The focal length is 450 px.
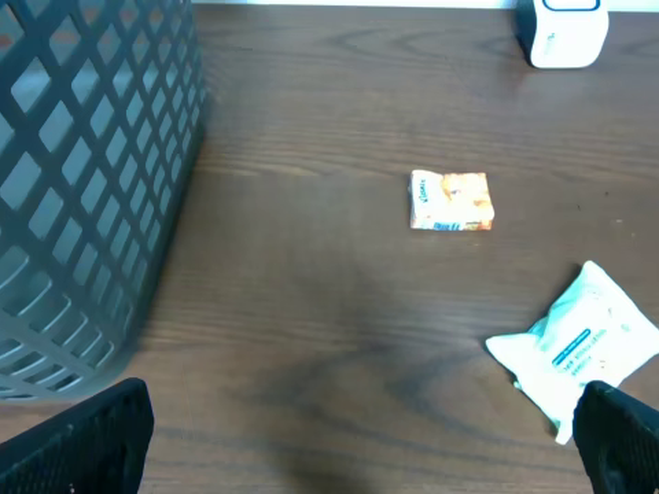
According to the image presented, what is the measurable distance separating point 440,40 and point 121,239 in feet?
1.602

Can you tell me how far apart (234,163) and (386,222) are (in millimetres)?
170

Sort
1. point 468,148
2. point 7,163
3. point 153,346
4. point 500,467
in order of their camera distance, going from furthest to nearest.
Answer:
point 468,148 > point 153,346 > point 500,467 > point 7,163

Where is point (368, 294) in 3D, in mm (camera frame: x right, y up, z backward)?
(33, -40, -373)

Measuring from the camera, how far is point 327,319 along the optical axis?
0.362m

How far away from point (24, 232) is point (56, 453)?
164mm

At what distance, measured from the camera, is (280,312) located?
0.367 m

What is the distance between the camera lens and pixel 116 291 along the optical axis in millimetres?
300

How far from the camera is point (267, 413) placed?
322 millimetres

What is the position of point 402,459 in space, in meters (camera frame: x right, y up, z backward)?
(0.050, -0.145, -0.300)

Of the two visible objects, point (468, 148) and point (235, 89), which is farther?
point (235, 89)

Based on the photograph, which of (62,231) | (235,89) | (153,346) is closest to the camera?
(62,231)

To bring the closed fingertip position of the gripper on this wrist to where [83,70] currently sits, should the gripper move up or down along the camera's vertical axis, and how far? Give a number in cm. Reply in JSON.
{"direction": "up", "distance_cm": 12.6}

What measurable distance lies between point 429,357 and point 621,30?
57.3cm

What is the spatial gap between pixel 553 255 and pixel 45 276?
37.7cm

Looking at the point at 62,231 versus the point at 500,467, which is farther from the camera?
the point at 500,467

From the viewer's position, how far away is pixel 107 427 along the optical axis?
0.088m

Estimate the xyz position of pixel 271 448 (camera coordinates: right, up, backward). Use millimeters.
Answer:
(-40, -138, -309)

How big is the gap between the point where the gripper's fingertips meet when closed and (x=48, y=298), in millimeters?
201

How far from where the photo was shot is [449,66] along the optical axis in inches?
21.84

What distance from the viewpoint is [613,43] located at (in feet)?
1.893

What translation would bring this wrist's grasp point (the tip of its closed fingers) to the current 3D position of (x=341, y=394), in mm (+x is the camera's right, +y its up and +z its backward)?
(3, -75, -232)

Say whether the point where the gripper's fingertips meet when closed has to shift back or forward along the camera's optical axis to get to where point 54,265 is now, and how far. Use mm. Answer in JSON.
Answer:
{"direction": "forward", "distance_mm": 135}

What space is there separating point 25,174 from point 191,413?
0.644 feet

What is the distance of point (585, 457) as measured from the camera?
8.8 cm

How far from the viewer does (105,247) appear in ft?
0.918
